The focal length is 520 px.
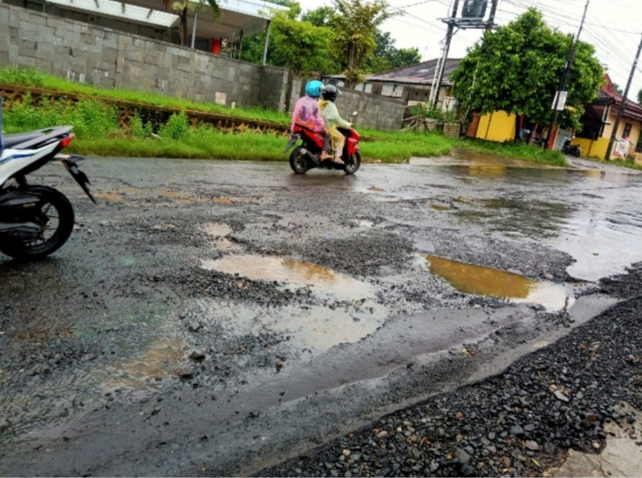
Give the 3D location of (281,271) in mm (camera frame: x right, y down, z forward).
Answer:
(-327, 266, 4250)

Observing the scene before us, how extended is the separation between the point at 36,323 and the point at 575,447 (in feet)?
9.25

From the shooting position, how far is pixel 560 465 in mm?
2166

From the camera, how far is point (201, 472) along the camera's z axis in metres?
1.92

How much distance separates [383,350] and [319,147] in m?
7.28

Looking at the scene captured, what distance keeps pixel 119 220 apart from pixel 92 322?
225 centimetres

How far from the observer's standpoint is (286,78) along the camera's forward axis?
60.5 ft

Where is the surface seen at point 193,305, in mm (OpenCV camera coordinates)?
(-828, 435, 3363)

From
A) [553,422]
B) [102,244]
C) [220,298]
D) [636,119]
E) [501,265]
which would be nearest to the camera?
[553,422]

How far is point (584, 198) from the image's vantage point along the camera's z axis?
39.7 feet

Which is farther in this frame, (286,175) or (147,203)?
(286,175)

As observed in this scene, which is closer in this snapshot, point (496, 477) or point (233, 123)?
point (496, 477)

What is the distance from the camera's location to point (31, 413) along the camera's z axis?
84.6 inches

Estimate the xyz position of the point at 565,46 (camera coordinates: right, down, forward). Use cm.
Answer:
(1280, -1008, 2709)

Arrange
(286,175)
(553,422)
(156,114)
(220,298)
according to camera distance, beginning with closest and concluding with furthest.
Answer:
(553,422), (220,298), (286,175), (156,114)

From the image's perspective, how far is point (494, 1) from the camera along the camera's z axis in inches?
1124

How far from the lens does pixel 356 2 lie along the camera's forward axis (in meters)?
26.7

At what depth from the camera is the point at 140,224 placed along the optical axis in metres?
4.99

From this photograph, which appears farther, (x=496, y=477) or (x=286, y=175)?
(x=286, y=175)

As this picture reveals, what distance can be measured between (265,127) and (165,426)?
1308 centimetres

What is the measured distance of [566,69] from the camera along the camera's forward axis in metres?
25.2

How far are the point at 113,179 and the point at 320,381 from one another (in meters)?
5.26

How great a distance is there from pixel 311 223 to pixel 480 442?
13.0 feet
